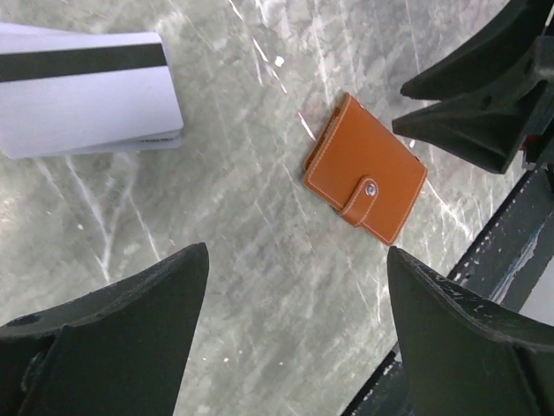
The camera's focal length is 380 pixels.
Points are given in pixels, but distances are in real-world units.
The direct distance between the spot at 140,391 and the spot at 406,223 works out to 0.284 m.
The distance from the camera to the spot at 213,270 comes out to 0.256 m.
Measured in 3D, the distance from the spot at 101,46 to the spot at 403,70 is 0.235 m.
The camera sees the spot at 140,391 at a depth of 0.096 m.
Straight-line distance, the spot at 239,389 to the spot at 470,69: 0.264 m.
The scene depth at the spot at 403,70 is 0.323 m.
